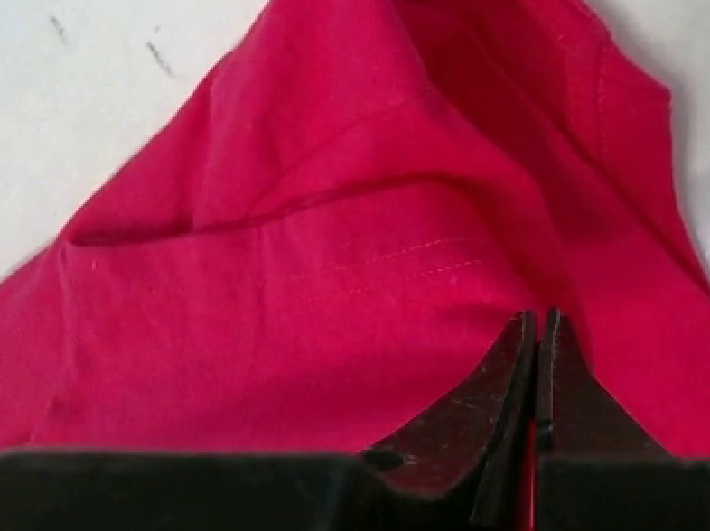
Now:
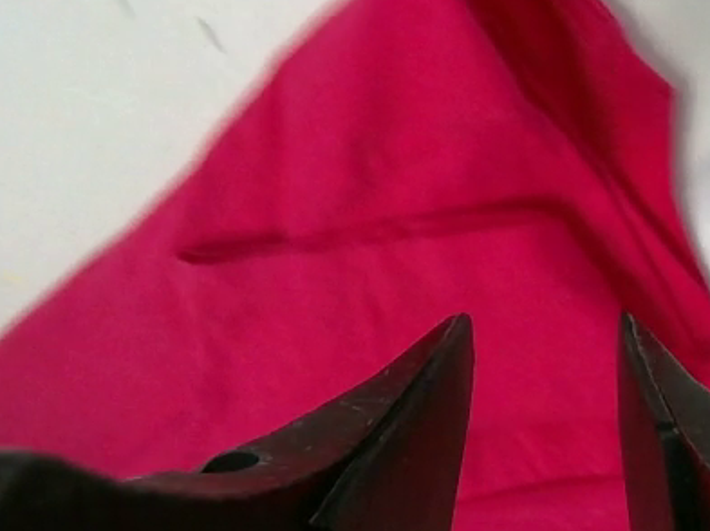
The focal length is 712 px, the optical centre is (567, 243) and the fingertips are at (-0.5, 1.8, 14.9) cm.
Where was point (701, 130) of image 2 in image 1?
[704, 136]
